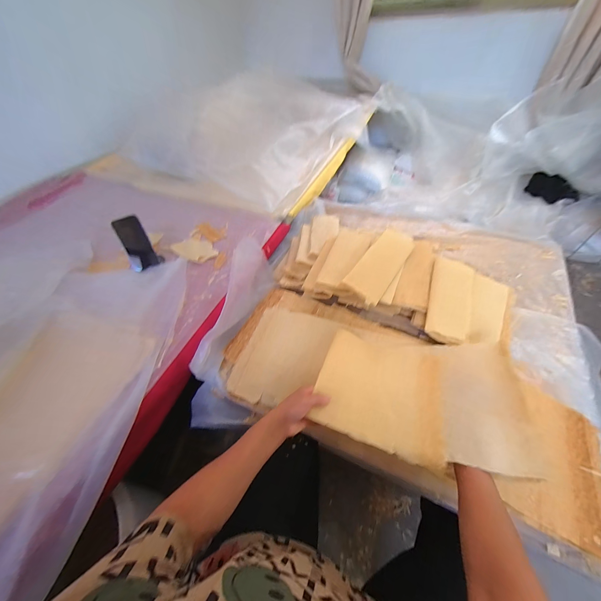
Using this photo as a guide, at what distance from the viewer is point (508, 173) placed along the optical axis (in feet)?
5.03

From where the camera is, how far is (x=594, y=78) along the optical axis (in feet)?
4.74

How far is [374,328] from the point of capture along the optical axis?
2.332 feet

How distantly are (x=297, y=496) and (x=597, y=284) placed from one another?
1.87 m

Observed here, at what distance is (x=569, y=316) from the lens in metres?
0.77

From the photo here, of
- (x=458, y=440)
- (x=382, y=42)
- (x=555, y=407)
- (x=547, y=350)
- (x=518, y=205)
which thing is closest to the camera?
(x=458, y=440)

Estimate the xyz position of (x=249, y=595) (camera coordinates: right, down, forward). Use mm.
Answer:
(-47, 269, 238)

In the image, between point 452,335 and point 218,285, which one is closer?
point 452,335

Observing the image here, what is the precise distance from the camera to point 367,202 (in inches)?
72.82

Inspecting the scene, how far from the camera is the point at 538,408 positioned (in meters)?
0.59

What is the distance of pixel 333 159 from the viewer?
4.086 feet

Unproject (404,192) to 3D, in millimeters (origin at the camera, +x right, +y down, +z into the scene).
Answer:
(773, -803, 1947)

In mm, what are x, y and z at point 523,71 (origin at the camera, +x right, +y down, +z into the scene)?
(1393, -1430, 1630)

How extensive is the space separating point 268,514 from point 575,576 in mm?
559

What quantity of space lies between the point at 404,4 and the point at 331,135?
3.547 feet

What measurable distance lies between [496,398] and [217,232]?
0.91 m

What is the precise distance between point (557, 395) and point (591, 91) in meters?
1.95

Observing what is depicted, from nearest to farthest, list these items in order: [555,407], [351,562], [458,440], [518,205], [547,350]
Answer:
1. [458,440]
2. [555,407]
3. [547,350]
4. [351,562]
5. [518,205]

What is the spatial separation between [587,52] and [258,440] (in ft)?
8.03

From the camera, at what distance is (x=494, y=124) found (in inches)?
62.78

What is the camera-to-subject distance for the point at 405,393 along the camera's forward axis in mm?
558

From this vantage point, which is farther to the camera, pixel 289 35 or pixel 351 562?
pixel 289 35

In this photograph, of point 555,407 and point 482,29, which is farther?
point 482,29
